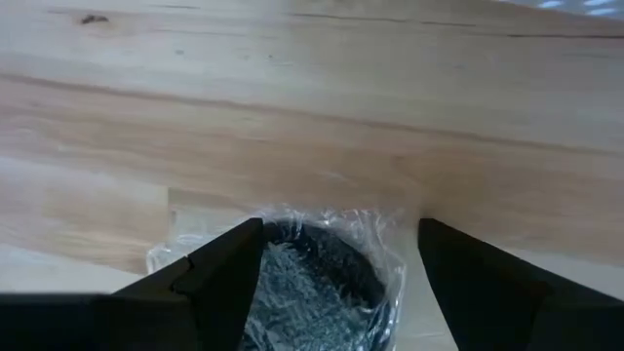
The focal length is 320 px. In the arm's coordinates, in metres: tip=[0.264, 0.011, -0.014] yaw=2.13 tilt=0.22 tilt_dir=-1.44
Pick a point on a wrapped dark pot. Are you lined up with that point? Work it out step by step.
Wrapped dark pot: at (312, 278)
Spot straight below the gripper: (341, 231)
Error right in the image ≈ -0.010 m
Error up in the image ≈ -0.017 m
Image right, in the arm's axes = (cos(yaw), sin(yaw)) = (cos(2.13), sin(2.13)) = (-0.531, 0.848)
Image up, in the arm's axes = (-sin(yaw), cos(yaw)) = (-0.848, -0.531)
Move = error right × image right + error up × image up = -0.010 × (-0.531, 0.848) + (-0.017) × (-0.848, -0.531) = (0.020, 0.001) m
Goal = tip + move = (0.264, 0.011) + (0.020, 0.001) = (0.284, 0.012) m
Distance to move = √(0.020² + 0.001²) = 0.02002 m
Lined up (within 0.02 m)? 0.02002 ≥ 0.02, so no
